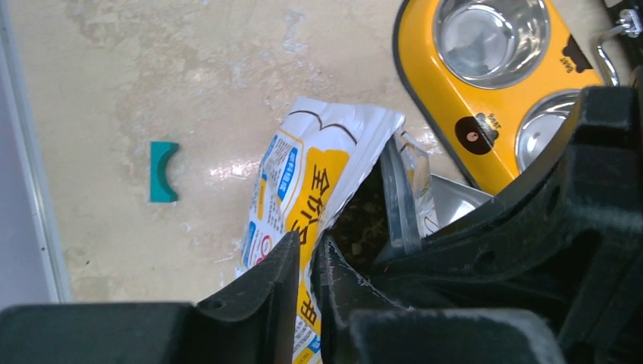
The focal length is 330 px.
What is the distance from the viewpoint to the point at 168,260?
42.6cm

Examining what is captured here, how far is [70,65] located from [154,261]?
0.273 m

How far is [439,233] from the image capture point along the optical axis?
13.7 centimetres

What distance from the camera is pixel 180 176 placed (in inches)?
16.63

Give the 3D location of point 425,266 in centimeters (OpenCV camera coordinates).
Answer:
(3.9, 3.2, 12.8)

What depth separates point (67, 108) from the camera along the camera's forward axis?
41.5cm

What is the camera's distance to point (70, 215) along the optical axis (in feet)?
1.379

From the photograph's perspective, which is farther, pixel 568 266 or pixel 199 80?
pixel 199 80

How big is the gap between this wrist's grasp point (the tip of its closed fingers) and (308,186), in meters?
0.036

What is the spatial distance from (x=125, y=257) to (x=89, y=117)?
7.36 inches

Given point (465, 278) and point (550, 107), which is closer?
point (465, 278)

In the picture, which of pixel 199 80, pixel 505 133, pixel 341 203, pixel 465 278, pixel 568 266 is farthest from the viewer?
pixel 199 80

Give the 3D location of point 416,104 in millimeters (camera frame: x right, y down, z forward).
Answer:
(118, -105, 425)

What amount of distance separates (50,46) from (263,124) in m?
0.289

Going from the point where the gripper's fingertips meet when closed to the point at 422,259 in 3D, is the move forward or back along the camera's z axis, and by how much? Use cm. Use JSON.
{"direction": "back", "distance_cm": 1.8}

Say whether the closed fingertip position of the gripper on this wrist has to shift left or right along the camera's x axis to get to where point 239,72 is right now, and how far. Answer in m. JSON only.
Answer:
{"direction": "left", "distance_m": 0.105}

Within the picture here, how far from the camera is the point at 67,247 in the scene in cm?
42.2

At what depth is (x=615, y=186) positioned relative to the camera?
6.3cm

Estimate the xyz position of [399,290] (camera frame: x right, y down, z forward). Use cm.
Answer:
(3.3, 4.7, 14.4)

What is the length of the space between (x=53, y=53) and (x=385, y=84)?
0.428 m

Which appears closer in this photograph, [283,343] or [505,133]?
[283,343]

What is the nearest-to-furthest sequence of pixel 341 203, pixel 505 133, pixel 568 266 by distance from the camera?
pixel 568 266 < pixel 341 203 < pixel 505 133

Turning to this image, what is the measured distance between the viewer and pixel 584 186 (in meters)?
0.065

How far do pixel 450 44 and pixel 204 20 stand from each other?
0.314m

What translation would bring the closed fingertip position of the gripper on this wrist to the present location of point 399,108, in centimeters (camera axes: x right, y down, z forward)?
(10.4, -12.5, 27.9)

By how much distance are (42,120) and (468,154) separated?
547 mm

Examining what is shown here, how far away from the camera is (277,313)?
83 mm
